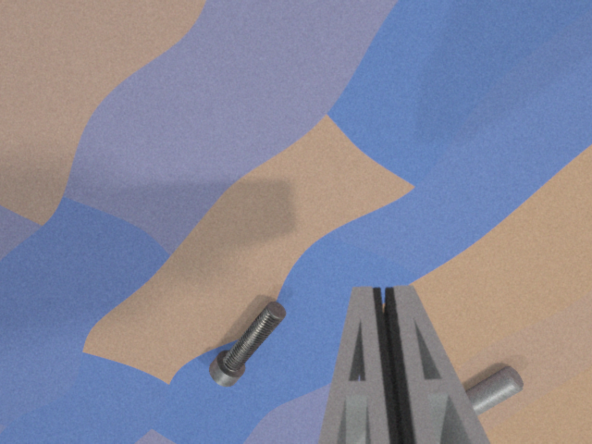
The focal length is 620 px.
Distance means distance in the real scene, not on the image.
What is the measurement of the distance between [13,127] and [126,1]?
0.042m

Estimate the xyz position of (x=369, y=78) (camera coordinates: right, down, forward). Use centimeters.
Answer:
(1.6, -3.1, 13.2)

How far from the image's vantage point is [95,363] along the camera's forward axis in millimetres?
191

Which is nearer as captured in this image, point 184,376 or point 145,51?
point 145,51

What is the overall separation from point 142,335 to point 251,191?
0.062 meters

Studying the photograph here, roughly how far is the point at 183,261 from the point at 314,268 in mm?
35

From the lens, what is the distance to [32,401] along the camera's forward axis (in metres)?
0.204

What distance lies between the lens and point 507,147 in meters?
0.141

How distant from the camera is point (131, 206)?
6.09 inches

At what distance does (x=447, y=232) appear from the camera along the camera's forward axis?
0.514 feet

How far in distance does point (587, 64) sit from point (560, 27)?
1.1cm

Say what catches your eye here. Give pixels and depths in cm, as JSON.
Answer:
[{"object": "bolt", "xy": [245, 346], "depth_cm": 17.4}]

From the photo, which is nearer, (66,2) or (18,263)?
(66,2)

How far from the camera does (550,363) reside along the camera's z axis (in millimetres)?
185

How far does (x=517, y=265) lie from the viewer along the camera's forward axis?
0.163 meters

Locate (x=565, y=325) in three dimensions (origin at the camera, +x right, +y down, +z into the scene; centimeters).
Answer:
(7.6, 2.9, 17.5)

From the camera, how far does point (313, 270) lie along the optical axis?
16.6 cm

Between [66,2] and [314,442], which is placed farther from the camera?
[314,442]
